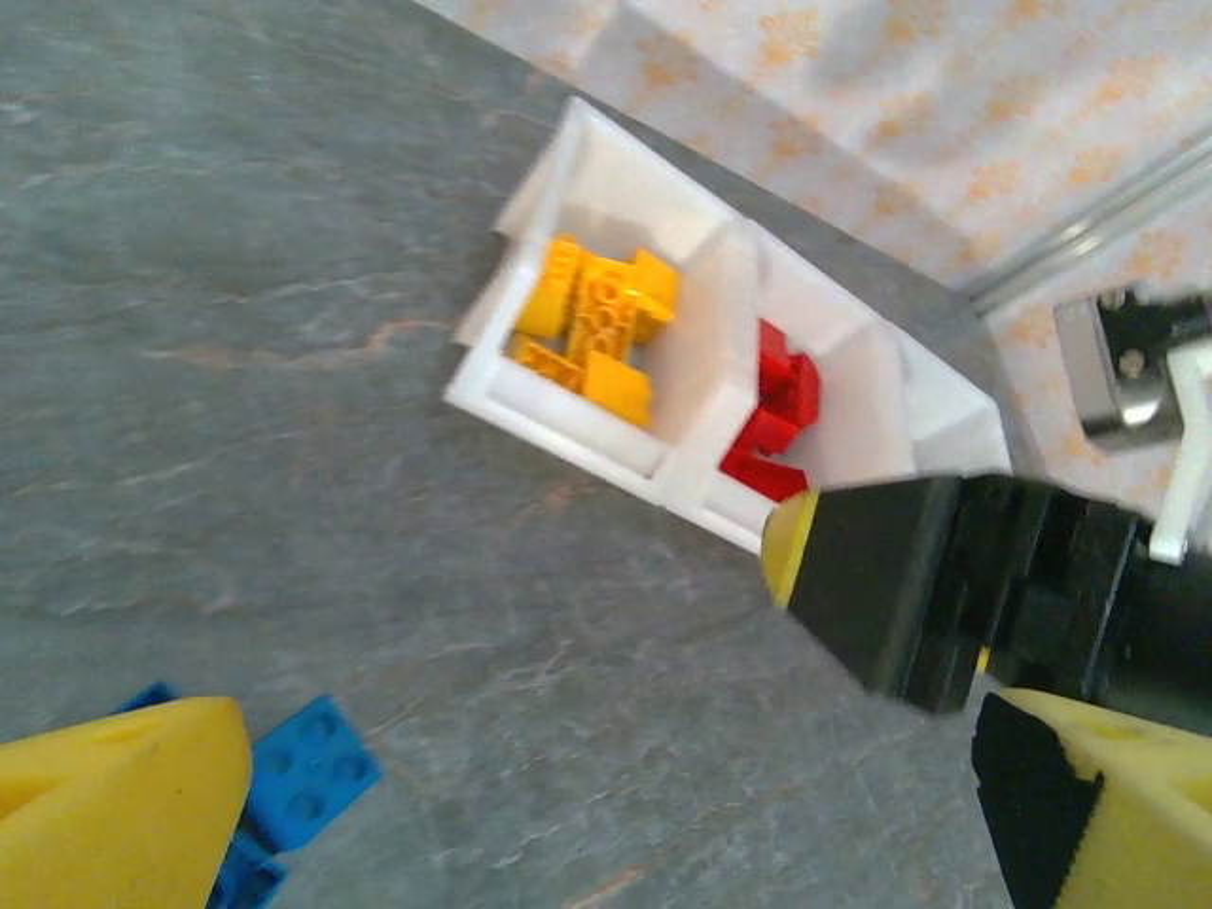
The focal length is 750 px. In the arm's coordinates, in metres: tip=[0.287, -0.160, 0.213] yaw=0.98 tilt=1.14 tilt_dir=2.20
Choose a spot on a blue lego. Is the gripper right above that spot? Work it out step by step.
Blue lego: at (313, 766)
Going straight down, the gripper lands at: (257, 842)
Error right in the picture ≈ 0.008 m
Error up in the picture ≈ 0.020 m
Picture right, in the arm's axes = (cos(yaw), sin(yaw)) = (cos(0.98), sin(0.98)) = (0.557, 0.830)
Picture up, in the arm's axes = (-sin(yaw), cos(yaw)) = (-0.830, 0.557)
Move = error right * picture right + error up * picture up = 0.008 * (0.557, 0.830) + 0.020 * (-0.830, 0.557) = (-0.012, 0.018) m
Goal = tip + move = (0.287, -0.160) + (-0.012, 0.018) = (0.275, -0.142) m
Distance to move = sqrt((-0.012)^2 + 0.018^2) = 0.022 m
Lined up (within 0.02 m)? 0.022 >= 0.02, so no
